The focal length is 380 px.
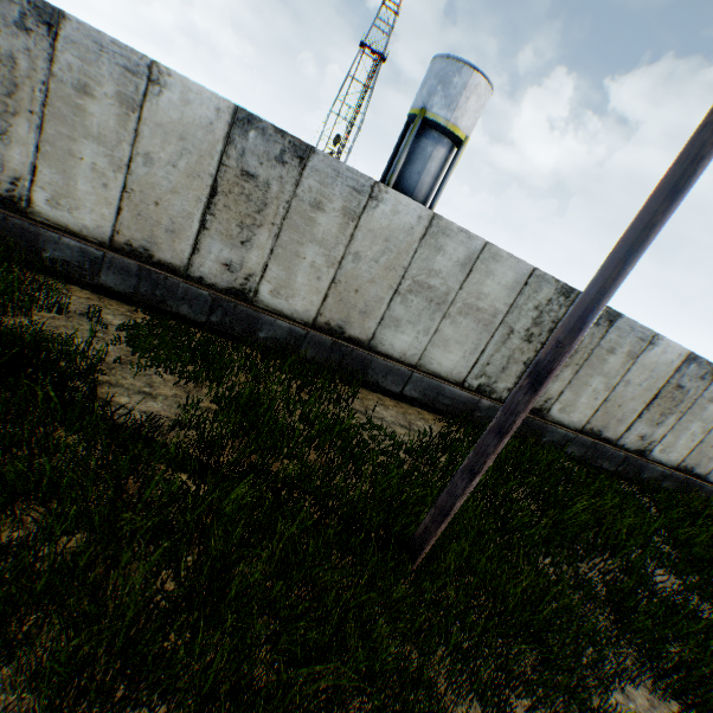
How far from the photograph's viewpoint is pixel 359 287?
23.9 ft

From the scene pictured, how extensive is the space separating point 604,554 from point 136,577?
7243 mm

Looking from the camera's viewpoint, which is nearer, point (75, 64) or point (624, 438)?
point (75, 64)

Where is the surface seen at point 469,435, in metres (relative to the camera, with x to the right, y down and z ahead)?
(2.41, 1.67, 8.07)

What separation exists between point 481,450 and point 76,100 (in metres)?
7.34

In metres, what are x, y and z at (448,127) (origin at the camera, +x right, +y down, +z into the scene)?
(5.35, -13.34, 21.78)

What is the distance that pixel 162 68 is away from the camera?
217 inches

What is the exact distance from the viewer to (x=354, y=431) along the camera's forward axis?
6.26 m

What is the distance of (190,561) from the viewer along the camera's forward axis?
309cm

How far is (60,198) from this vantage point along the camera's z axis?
19.8 feet

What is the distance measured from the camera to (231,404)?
5.23 meters

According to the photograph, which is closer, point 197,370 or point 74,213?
point 197,370

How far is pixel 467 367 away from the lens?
838 centimetres

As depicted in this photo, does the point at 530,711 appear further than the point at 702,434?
No

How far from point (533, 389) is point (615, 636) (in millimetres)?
4043

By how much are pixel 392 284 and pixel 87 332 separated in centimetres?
510

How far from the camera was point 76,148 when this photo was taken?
579 centimetres

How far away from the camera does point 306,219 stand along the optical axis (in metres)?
6.65

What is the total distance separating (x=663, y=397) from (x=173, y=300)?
37.9ft

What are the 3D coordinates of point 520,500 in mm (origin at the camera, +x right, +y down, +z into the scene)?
(2777, 2426, 6428)

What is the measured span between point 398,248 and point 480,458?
456 centimetres

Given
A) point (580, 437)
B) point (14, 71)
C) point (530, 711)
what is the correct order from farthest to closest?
point (580, 437) > point (14, 71) > point (530, 711)

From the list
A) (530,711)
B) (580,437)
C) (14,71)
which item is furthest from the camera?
(580,437)
